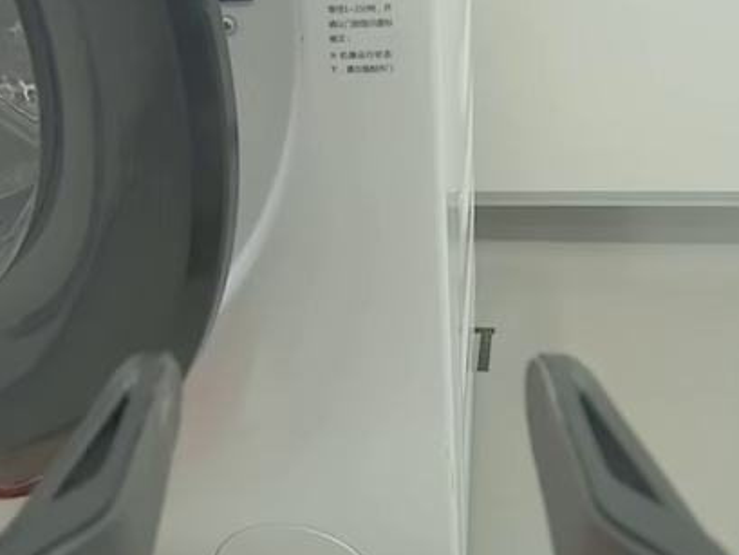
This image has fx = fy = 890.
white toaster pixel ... not in the image
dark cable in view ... no
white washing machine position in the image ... (335,194)
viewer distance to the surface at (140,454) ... 9 cm
